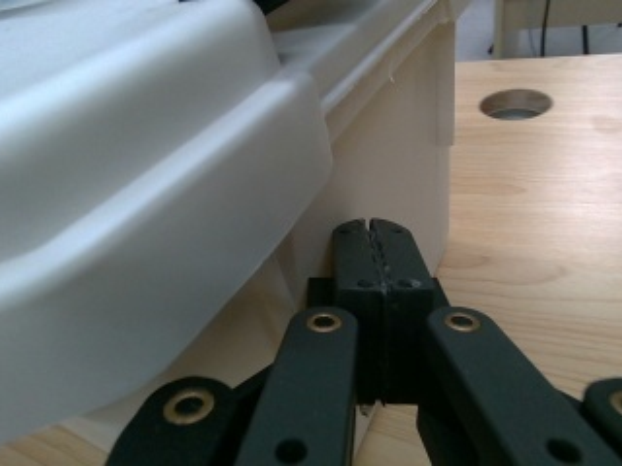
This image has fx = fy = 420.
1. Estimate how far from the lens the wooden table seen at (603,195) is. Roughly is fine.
21 cm.
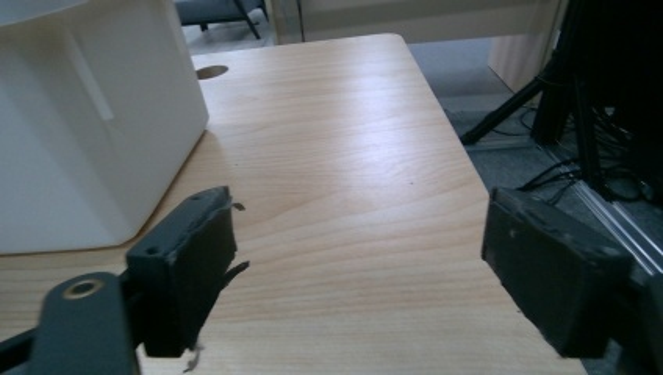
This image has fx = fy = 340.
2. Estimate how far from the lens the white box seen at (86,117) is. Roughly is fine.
16 cm.
